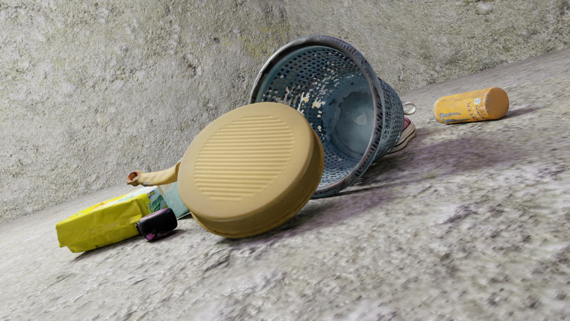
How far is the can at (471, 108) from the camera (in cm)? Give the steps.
Edge pixels: (433, 113), (508, 100)
Physical size ≈ 14.9 cm
Apparent size = √((508 − 433)² + (113 − 100)²) = 76 px
Focal length ≈ 410 px
Distance = focal length × physical size ÷ apparent size = 410 × 14.9 ÷ 76 = 80.4 cm
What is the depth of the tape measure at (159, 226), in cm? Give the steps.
Edge pixels: (138, 231), (176, 217)
Physical size ≈ 6.4 cm
Apparent size = √((176 − 138)² + (231 − 217)²) = 40 px
Distance = focal length × physical size ÷ apparent size = 410 × 6.4 ÷ 40 = 65.6 cm
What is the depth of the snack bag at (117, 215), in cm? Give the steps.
Edge pixels: (57, 240), (165, 202)
Physical size ≈ 22.1 cm
Apparent size = √((165 − 57)² + (240 − 202)²) = 114 px
Distance = focal length × physical size ÷ apparent size = 410 × 22.1 ÷ 114 = 79.5 cm
